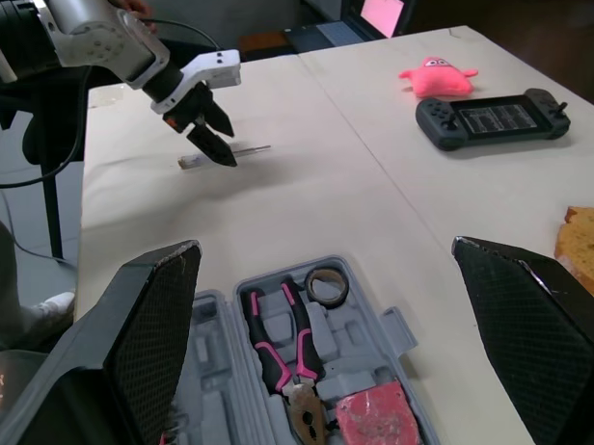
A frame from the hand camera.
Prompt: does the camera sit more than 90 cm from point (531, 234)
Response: No

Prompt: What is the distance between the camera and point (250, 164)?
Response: 50.2 cm or so.

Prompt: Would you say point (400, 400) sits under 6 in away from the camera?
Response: No

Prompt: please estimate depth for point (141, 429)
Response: Point (141, 429) sits about 6.4 cm away.

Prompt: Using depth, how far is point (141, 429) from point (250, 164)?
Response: I get 45.4 cm.

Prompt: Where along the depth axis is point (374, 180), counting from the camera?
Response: I'd say 50.7 cm.

